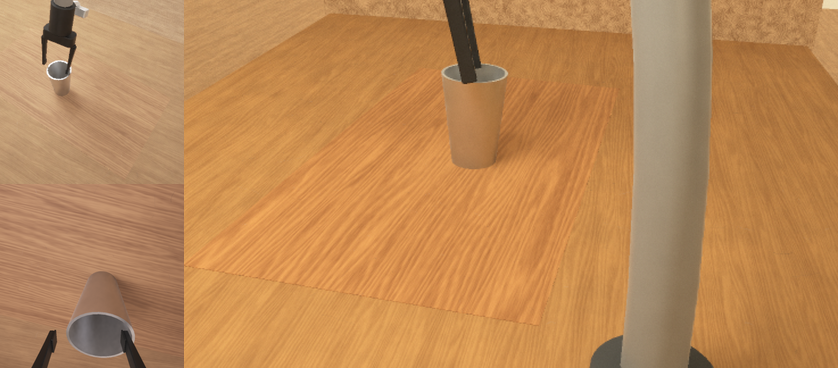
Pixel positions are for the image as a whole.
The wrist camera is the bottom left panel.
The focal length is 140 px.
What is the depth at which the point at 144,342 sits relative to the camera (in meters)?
0.315

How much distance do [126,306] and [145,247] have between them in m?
0.115

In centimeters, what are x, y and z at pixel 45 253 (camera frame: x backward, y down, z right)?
(-23.1, -3.7, -7.6)

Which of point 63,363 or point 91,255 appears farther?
point 63,363

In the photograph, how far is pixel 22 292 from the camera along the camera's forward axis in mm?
276

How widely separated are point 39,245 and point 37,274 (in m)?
0.055

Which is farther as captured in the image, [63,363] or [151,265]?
[63,363]

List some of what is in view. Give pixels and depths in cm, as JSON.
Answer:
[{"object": "cup", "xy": [99, 327], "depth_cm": 20.7}]

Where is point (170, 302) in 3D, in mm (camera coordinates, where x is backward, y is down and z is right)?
(-258, 47, 139)

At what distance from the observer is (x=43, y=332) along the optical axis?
33.1 centimetres

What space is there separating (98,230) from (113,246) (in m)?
0.033

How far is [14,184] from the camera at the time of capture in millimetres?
186

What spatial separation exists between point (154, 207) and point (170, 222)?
31 mm

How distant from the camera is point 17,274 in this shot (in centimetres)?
25.6

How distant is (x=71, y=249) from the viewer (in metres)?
0.224

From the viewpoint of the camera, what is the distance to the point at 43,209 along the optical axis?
0.650 ft

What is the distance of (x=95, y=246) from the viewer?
0.219m
